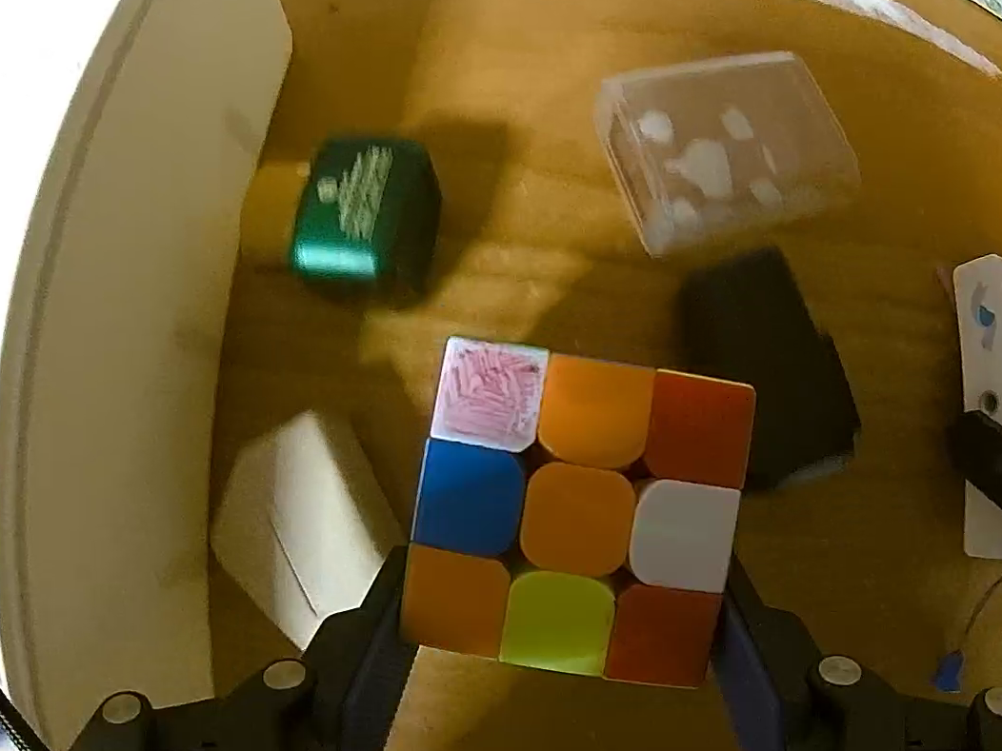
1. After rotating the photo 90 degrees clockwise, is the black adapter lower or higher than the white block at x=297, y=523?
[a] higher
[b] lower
[b] lower
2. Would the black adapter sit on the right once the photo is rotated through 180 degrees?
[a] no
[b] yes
[a] no
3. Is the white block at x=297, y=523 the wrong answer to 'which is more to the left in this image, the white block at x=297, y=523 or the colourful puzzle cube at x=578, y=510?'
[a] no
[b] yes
[a] no
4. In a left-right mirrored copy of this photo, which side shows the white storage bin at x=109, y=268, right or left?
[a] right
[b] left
[a] right
